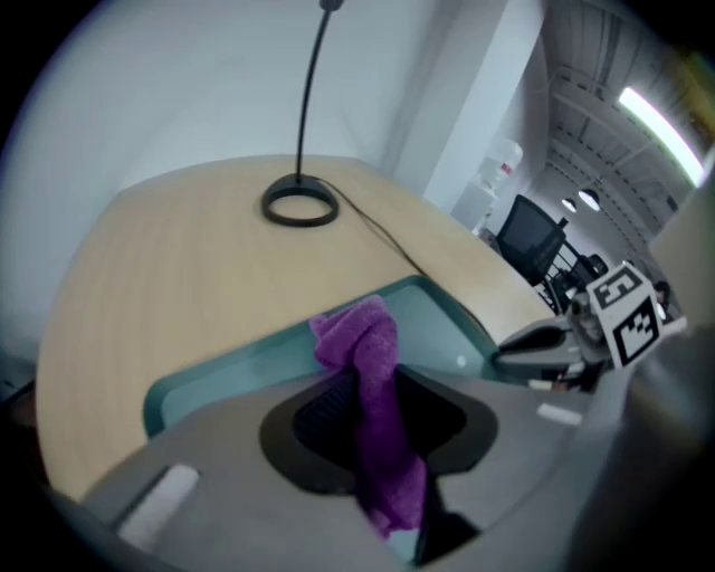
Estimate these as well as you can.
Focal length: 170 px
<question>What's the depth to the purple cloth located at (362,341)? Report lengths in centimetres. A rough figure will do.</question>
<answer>Approx. 11 centimetres</answer>
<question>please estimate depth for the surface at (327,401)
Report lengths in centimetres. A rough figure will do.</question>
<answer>Approx. 7 centimetres</answer>
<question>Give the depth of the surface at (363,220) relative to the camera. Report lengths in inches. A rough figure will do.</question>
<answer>Approx. 12 inches</answer>
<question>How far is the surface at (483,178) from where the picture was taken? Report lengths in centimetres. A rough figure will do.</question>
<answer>Approx. 101 centimetres</answer>
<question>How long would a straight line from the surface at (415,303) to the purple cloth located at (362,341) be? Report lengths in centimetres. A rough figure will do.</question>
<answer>Approx. 11 centimetres</answer>
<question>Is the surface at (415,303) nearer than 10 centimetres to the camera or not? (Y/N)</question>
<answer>N</answer>
